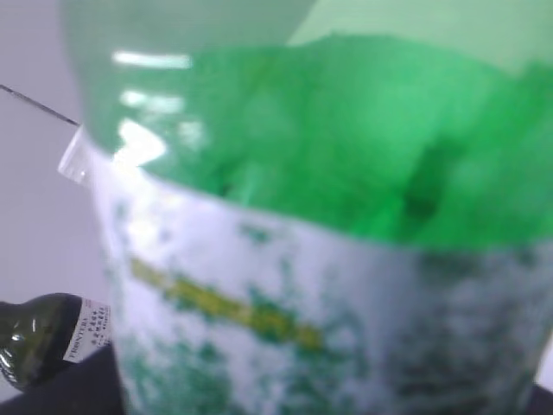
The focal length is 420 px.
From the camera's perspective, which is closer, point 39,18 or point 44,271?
point 39,18

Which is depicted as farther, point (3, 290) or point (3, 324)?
point (3, 290)

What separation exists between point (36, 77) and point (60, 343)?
0.21m

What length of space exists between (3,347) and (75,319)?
3.8 cm

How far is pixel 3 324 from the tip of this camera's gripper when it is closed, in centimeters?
18.9

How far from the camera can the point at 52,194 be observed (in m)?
0.38

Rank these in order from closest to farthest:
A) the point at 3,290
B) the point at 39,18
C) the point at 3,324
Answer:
the point at 3,324, the point at 39,18, the point at 3,290

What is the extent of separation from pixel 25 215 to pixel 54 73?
5.11 inches

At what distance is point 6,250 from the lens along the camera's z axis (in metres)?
0.39

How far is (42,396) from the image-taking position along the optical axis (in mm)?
65

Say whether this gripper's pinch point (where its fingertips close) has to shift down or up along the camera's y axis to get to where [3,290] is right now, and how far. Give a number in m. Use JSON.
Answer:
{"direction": "down", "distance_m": 0.058}

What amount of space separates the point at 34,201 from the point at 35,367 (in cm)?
18.8

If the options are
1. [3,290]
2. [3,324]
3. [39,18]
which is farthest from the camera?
[3,290]

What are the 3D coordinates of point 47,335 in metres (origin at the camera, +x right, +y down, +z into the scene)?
(-0.129, 0.078, 0.238)

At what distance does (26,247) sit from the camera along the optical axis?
0.39 metres

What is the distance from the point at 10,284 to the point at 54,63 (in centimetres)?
21.1

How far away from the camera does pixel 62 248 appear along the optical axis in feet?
1.32

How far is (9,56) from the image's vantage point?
32.9 cm

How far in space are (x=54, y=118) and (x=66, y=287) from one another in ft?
0.55

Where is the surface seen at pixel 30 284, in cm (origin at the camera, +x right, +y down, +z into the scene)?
(-23.6, 8.5, 40.6)

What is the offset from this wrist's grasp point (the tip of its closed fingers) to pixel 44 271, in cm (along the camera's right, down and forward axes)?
(-22.5, 4.0, 28.5)

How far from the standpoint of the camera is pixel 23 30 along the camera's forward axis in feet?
1.07

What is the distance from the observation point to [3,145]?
353 millimetres

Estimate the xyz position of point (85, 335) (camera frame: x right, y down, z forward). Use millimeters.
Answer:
(-114, 82, 252)

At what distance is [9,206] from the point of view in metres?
0.37
